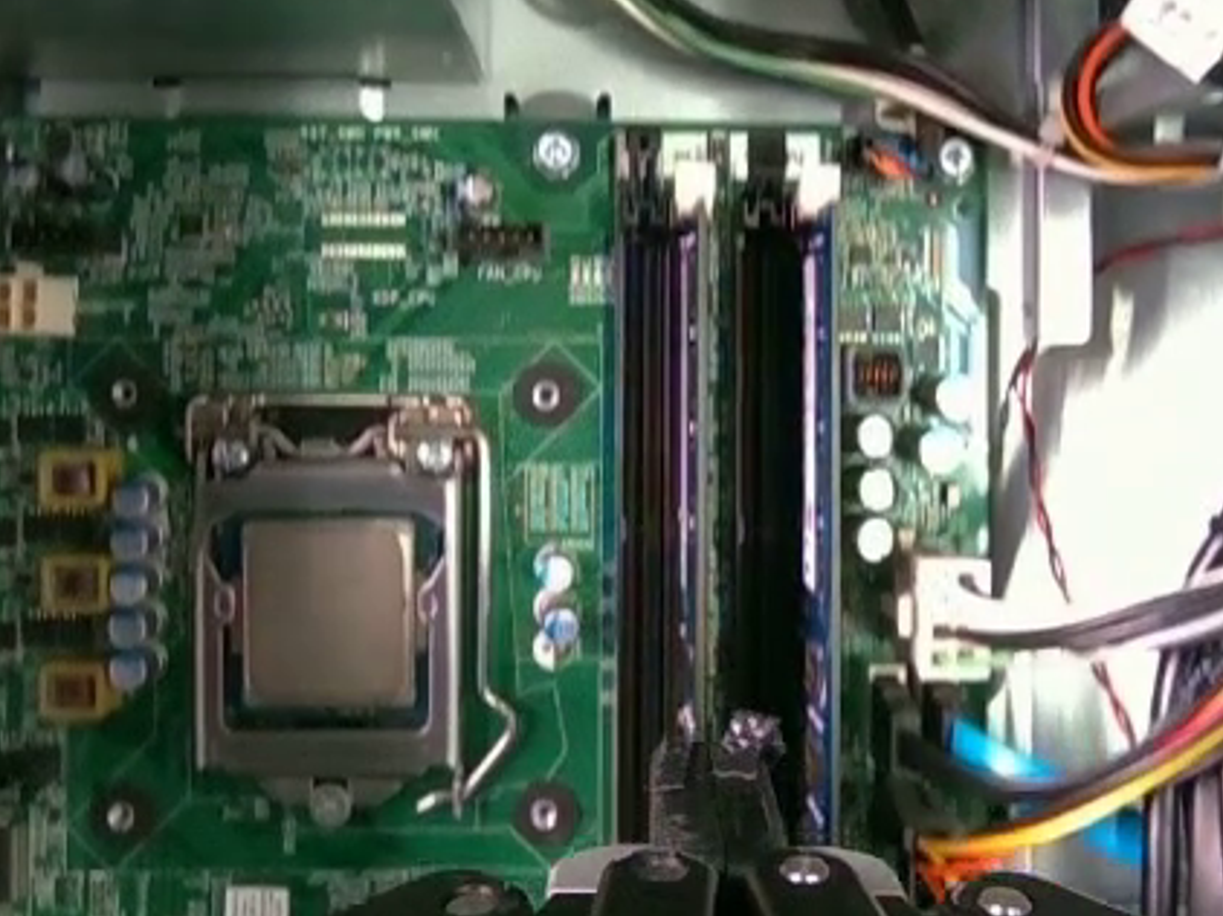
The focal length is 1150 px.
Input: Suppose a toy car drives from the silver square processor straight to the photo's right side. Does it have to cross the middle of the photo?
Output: yes
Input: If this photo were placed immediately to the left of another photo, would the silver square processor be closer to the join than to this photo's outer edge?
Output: no
